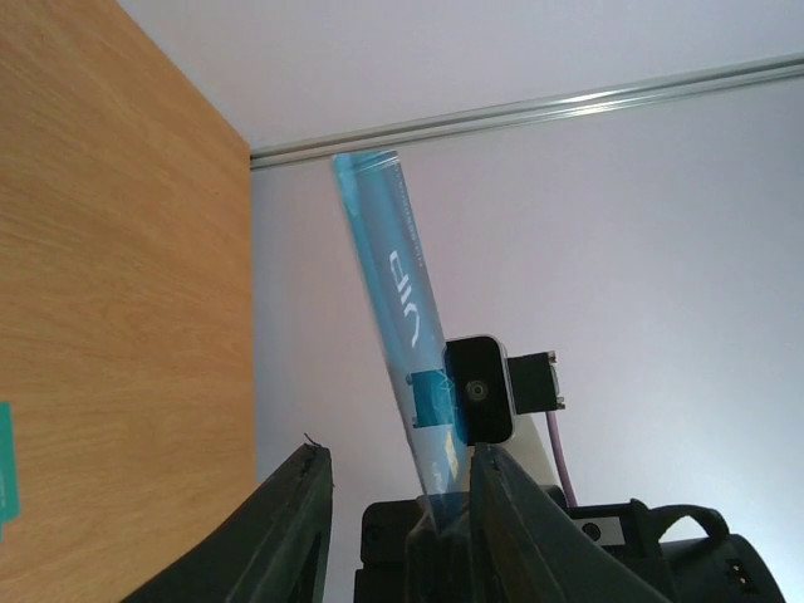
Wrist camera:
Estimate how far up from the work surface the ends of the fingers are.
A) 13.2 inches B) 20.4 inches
A)

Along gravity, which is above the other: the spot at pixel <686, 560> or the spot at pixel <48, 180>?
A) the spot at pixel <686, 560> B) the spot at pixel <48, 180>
A)

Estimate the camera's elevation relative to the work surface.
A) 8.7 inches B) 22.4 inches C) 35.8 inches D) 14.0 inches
D)

